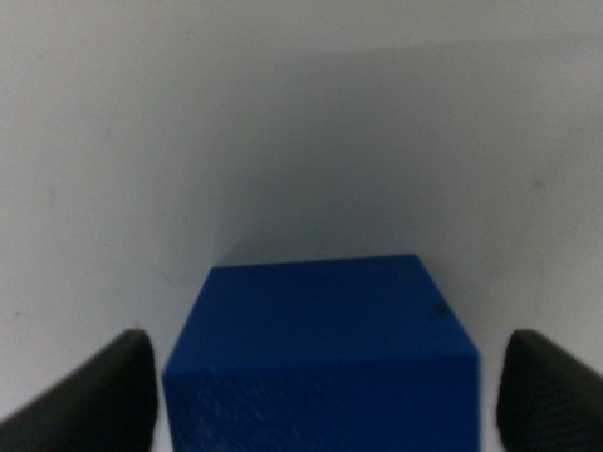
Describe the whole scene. A blue block sits at the bottom of the view, between two dark, blurry gripper fingers. The surface around it is plain and pale grey, with a soft shadow beyond the block and a few faint specks.
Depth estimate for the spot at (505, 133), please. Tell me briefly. That's 0.141 m.
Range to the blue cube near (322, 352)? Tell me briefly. It's about 0.104 m away.
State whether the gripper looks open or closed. The gripper looks open, with its two dark fingers spread apart.
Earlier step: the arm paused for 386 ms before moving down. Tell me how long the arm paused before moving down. The arm paused for 386 ms before moving down.
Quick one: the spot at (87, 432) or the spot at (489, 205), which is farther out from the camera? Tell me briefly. The spot at (489, 205) sits farther back.
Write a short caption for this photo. Blue block between dark gripper fingers
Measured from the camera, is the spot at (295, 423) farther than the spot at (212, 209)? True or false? false
